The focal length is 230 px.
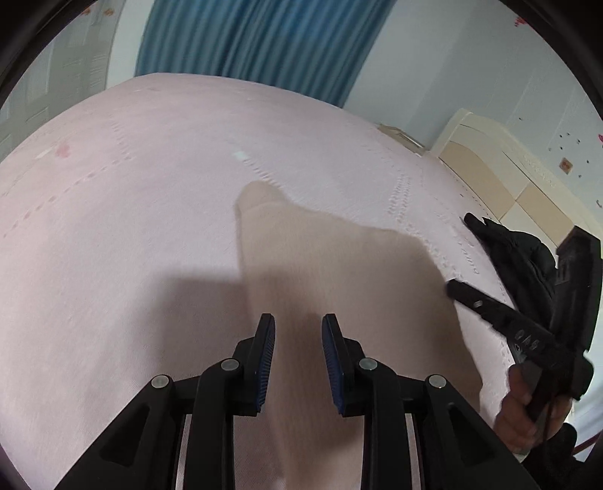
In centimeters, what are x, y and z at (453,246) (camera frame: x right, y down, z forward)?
(37.3, -3.8, 46.8)

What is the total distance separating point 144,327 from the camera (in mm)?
147

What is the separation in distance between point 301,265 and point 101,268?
0.187 m

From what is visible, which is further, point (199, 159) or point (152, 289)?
point (199, 159)

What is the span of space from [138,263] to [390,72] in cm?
240.4

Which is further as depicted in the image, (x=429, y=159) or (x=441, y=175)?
(x=429, y=159)

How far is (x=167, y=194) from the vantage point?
9.71 inches

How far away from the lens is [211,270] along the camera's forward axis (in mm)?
204

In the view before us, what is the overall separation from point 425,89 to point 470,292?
8.383ft

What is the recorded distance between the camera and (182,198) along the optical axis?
251 millimetres

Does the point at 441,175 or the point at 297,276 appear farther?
the point at 441,175

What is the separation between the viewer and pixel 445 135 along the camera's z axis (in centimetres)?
140.3

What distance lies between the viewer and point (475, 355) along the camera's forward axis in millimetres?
255

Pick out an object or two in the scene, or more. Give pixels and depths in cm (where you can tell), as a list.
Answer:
- small beige knit garment (323, 264): 19.7 cm
- pink bed sheet (132, 188): 23.2 cm
- cream headboard (501, 166)

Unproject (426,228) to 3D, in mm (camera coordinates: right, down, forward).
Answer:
(280, -74, 454)

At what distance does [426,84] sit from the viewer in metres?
1.552

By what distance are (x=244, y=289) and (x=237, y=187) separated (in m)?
0.162

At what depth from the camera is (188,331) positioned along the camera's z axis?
0.526 feet
